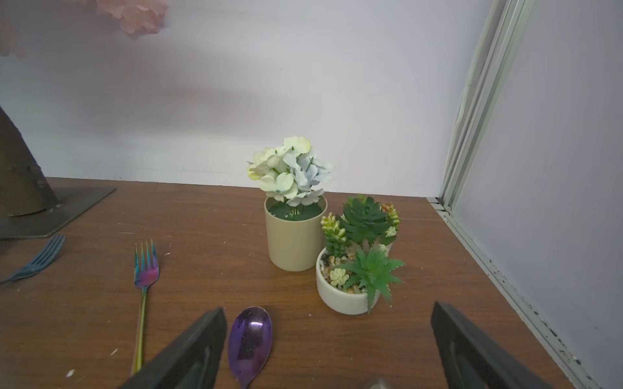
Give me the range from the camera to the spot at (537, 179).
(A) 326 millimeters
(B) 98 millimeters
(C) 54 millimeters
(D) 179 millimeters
(A)
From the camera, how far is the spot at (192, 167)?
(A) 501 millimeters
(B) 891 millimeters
(A)
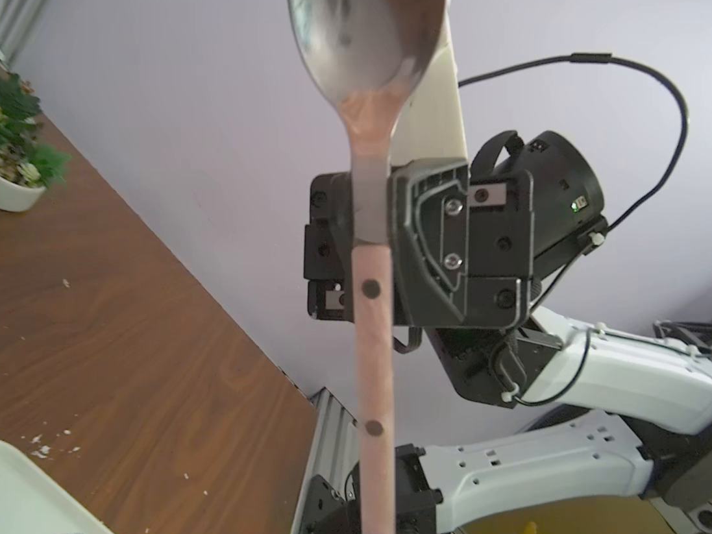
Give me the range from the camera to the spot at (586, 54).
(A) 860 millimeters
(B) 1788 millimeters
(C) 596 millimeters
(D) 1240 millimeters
(C)
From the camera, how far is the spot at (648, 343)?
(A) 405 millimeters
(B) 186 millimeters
(A)
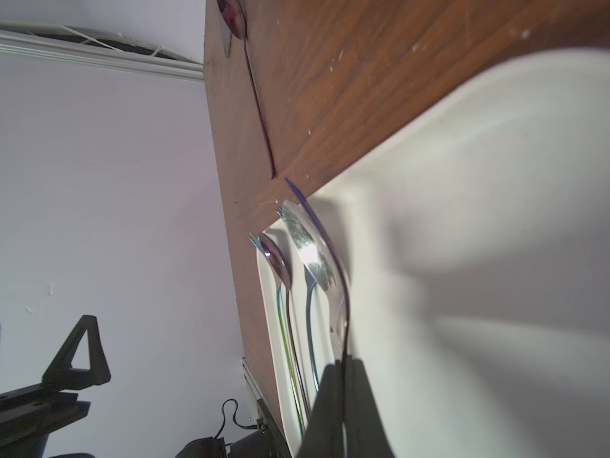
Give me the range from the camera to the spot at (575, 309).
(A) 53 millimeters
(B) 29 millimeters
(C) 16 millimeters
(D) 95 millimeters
(A)
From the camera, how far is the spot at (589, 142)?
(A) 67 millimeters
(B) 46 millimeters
(B)
